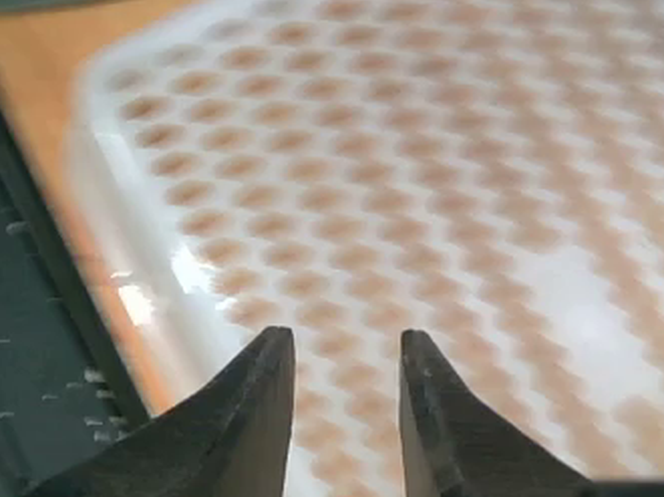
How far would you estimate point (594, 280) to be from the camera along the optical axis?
24.2cm

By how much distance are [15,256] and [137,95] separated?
12.3 cm

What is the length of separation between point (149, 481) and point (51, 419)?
0.830 feet

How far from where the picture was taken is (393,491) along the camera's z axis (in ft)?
0.728

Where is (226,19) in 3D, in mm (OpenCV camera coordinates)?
(-31, -68, 236)

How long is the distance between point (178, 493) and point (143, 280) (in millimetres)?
252

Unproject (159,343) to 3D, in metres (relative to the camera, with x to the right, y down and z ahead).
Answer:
(-0.068, 0.038, 0.316)

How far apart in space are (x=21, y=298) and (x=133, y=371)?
0.054 meters

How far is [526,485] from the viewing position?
0.077m

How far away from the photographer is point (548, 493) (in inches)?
2.94

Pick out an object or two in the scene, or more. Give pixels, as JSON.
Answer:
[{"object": "white mesh basket", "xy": [588, 214]}]

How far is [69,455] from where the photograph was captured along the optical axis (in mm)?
311

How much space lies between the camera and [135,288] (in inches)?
12.61

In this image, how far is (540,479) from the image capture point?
0.079m

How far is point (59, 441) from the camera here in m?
0.312
